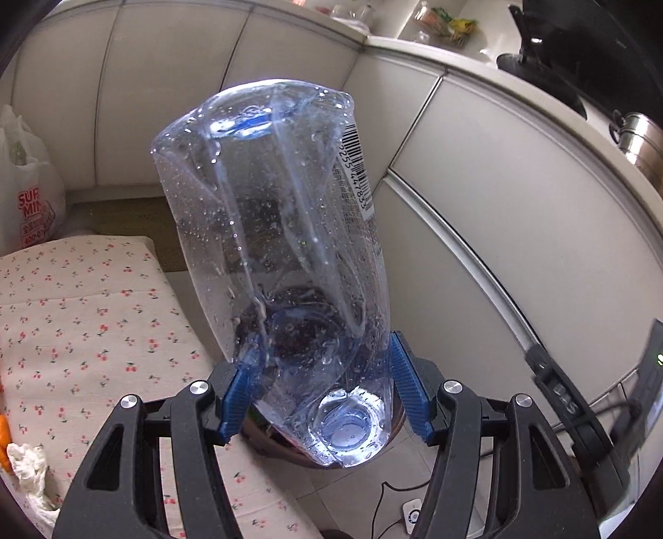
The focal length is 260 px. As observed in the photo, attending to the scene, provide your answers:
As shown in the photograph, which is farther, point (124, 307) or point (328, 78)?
point (328, 78)

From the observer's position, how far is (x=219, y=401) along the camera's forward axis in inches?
2.80

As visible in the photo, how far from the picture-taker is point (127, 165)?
0.589 metres

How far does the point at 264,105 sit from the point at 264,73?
2.538ft

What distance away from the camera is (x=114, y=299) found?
249 mm

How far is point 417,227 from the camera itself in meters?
0.566

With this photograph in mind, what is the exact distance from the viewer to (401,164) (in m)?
0.585

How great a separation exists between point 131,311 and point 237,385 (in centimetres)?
27.7

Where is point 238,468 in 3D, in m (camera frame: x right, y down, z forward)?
(-0.091, 0.198, 0.194)

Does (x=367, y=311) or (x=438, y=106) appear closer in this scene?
(x=367, y=311)

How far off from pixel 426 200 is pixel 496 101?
295 millimetres

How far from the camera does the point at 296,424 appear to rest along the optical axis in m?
0.104

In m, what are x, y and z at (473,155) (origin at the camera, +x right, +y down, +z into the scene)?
(0.304, -0.247, 0.424)

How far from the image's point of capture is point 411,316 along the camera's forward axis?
599mm

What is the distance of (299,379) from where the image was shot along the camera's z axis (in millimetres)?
103

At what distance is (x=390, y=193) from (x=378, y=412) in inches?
23.74

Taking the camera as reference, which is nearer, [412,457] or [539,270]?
[539,270]

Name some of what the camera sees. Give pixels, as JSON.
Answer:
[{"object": "white tissue wad", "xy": [25, 464]}, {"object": "crumpled clear plastic bottle", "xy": [278, 257]}, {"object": "bench", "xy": [83, 315]}]
